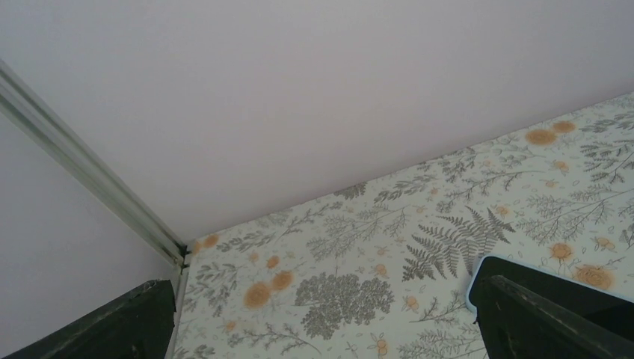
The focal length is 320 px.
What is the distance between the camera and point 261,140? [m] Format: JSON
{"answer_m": 0.489}
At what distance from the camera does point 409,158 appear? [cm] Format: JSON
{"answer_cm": 55.4}
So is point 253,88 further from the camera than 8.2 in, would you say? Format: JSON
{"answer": true}
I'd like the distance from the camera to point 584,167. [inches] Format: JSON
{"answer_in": 17.4}
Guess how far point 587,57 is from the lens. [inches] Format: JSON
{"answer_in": 18.7}
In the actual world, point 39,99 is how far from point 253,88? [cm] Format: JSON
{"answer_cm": 26.4}
